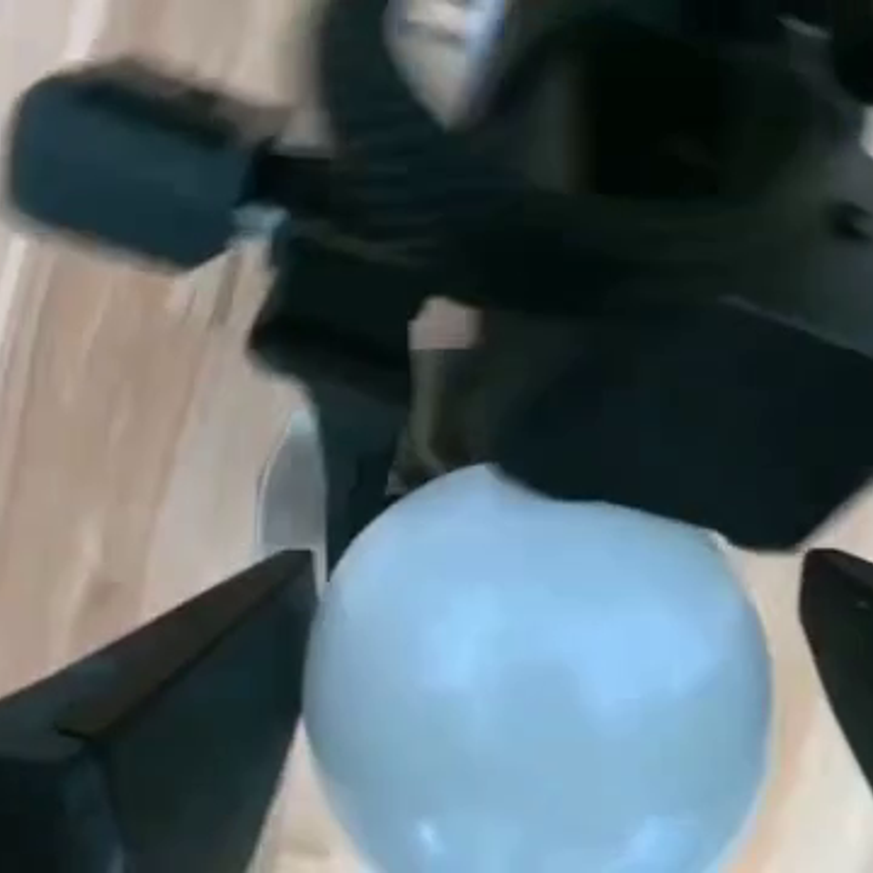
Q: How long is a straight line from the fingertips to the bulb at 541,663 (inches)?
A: Estimated at 1.0 in.
